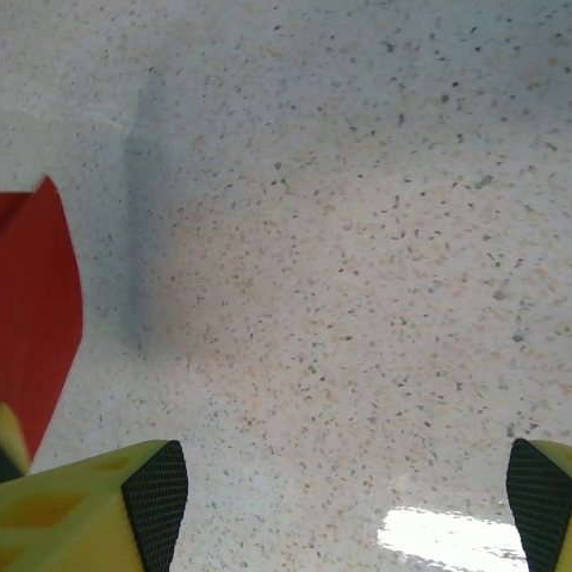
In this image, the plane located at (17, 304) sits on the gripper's left.
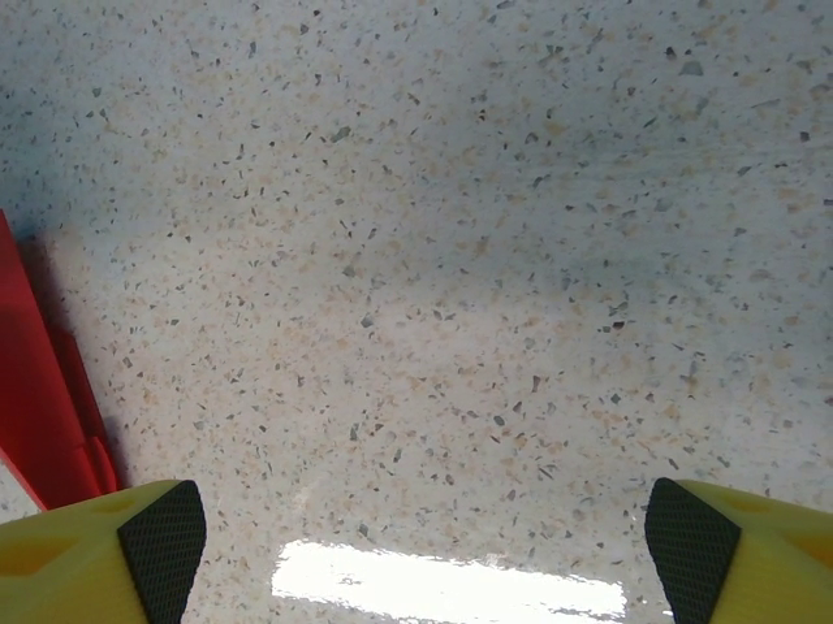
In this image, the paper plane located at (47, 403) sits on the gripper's left.
